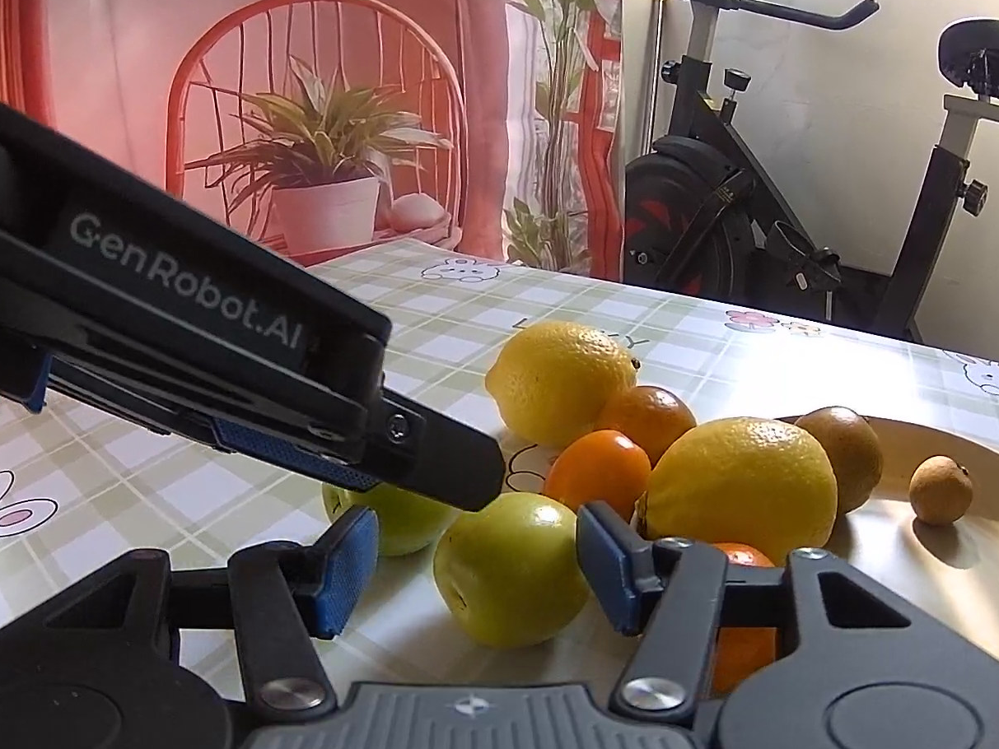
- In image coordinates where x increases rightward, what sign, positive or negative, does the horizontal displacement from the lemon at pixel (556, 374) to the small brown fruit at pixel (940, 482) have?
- Positive.
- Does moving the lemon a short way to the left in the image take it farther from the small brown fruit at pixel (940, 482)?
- Yes.
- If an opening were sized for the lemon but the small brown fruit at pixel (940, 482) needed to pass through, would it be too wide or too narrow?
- Too wide.
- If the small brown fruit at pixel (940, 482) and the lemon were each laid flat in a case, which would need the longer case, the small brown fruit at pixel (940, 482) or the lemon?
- The lemon.
